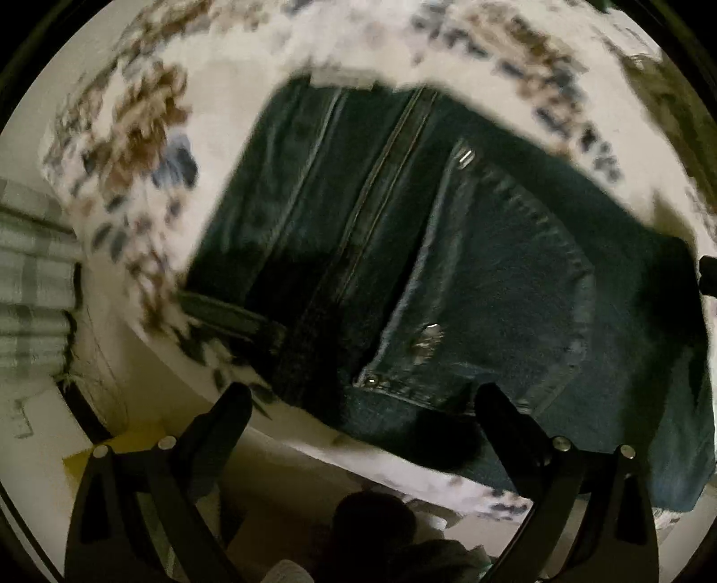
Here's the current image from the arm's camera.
Q: Quick one: depth of the spot at (189, 242) in inches? No need to be exact.
A: 5 inches
Q: Please tell me the depth of the spot at (330, 229) as seen from the camera. [inches] No need to be exact.
A: 4 inches
Q: Locate the dark blue denim pants with one point.
A: (448, 277)
